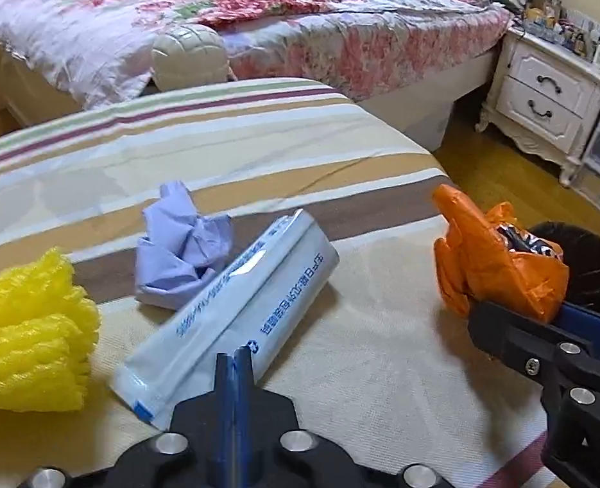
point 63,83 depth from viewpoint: 46 cm.
